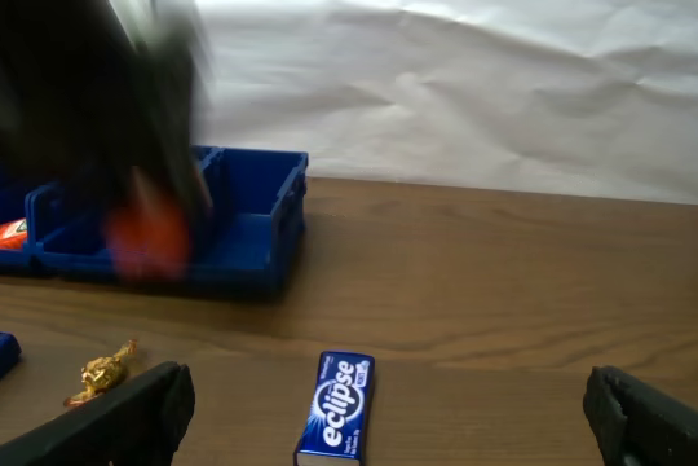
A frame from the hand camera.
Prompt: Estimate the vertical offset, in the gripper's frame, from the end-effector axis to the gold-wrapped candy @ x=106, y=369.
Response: 13.4 centimetres down

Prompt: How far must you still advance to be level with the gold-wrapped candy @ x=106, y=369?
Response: Roughly 12.6 centimetres

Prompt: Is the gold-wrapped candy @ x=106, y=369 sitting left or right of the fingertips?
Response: Left

